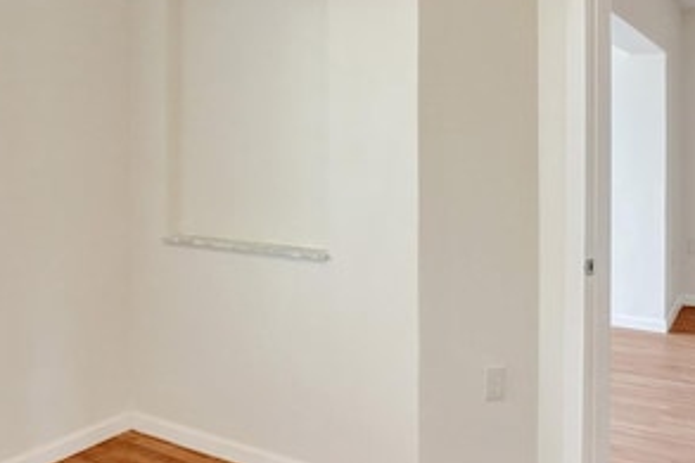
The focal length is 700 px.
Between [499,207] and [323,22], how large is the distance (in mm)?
1037

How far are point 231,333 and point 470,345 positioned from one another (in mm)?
1073

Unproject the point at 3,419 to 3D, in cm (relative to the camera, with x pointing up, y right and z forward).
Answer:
(-74, -140, 292)

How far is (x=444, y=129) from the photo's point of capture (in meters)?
2.54

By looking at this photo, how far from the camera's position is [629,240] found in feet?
18.6

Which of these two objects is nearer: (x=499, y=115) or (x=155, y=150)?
(x=499, y=115)

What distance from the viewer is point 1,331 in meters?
2.87

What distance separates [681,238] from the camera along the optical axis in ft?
20.2

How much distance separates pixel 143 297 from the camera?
3.38 meters

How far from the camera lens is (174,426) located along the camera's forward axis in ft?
11.0

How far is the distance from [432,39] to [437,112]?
0.89 feet

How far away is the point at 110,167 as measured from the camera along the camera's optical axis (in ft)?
10.6

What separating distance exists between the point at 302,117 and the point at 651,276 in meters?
3.69

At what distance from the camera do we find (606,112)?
255cm

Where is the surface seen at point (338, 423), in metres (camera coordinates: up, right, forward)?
(-0.74, -0.04, 2.90)

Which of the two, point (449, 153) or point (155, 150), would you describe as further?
point (155, 150)

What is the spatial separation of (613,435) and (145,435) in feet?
7.31

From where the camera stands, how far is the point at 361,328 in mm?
2773

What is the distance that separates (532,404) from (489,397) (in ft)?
0.56

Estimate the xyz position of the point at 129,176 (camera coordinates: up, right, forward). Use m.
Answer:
(0.27, -1.06, 3.33)
